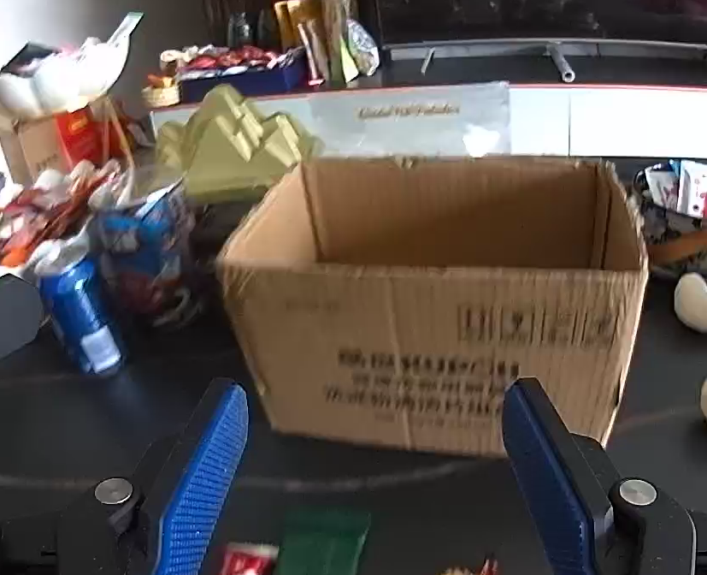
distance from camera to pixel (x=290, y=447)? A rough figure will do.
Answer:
Roughly 37 centimetres from the viewpoint.
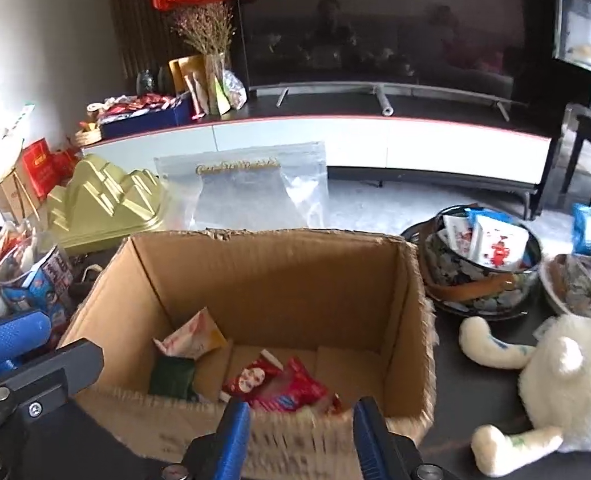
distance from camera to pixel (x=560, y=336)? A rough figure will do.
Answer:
Roughly 24 centimetres from the viewpoint.
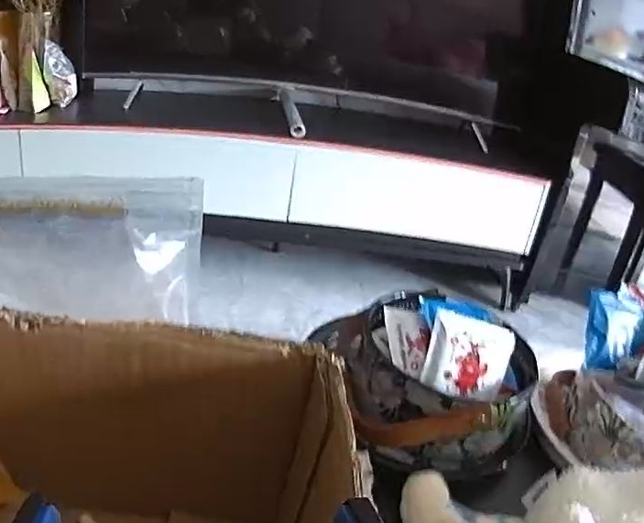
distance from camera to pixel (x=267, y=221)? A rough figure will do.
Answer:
Roughly 137 centimetres from the viewpoint.
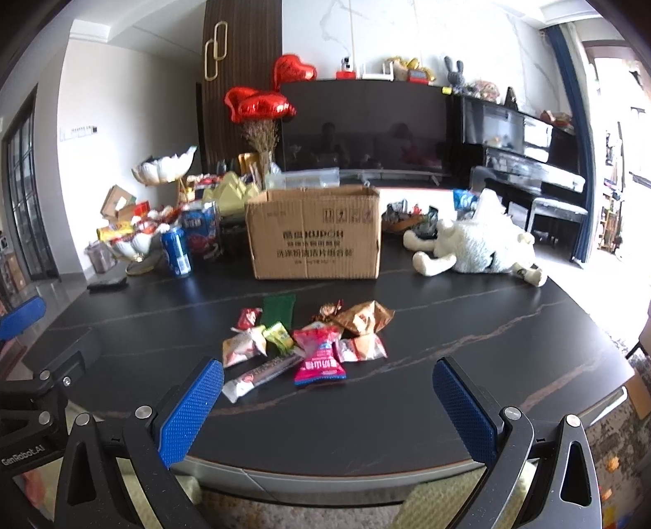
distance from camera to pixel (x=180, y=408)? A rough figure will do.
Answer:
Roughly 7 centimetres from the viewpoint.
